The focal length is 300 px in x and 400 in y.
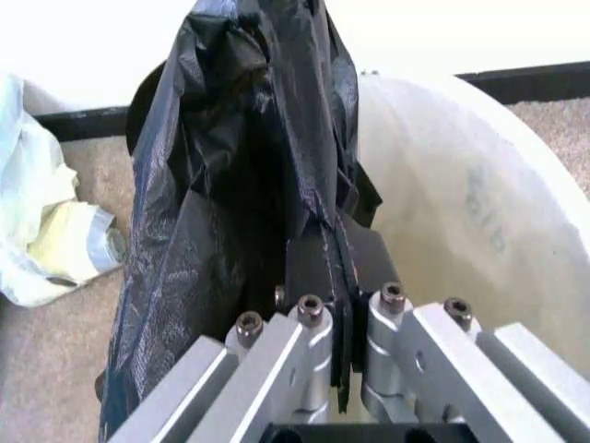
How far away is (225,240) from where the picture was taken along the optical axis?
5.32 inches

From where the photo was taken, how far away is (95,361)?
1.446ft

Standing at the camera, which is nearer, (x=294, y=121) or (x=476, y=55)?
(x=294, y=121)

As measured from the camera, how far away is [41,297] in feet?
1.466

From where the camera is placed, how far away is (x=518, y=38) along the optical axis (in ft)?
1.338

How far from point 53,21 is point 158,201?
1.463 ft

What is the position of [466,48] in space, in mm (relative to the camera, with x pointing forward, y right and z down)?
(423, 248, -188)

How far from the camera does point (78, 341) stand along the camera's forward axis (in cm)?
45.2

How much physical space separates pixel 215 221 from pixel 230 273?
0.063 ft

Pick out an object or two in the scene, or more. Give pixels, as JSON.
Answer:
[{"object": "bin", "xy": [471, 211]}]

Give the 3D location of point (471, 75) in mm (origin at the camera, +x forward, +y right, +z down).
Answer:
(453, 274, -171)

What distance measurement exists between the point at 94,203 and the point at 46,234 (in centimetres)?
9.3

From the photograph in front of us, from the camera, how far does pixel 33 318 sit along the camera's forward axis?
1.547 ft

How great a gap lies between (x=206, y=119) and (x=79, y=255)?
41.7 centimetres

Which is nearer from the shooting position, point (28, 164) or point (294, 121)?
point (294, 121)

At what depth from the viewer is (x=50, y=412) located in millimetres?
425

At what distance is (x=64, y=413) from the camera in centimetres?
42.2
